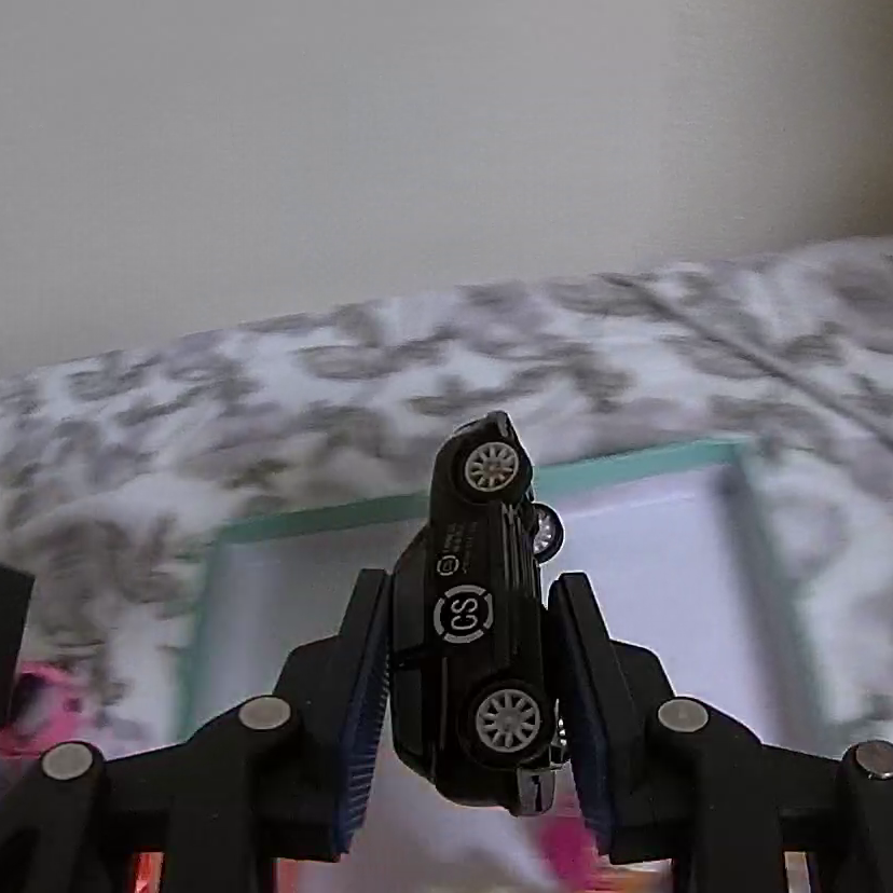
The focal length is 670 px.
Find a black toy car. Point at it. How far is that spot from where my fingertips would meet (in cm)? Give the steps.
Where the fingertips would meet: pixel (470, 597), depth ≈ 12.9 cm
Black toy car: pixel (474, 703), depth ≈ 8.8 cm
Forward = object depth - fingertip depth = 8.8 - 12.9 = -4.1 cm
Right of the fingertips ≈ 0.0 cm
Down from the fingertips ≈ 0.5 cm
Distance = √(forward² + right² + down²) = √((-4.1)² + 0.0² + 0.5²) = 4.1 cm
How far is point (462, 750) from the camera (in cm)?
8.6
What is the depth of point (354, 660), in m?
0.087
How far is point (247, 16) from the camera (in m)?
0.294
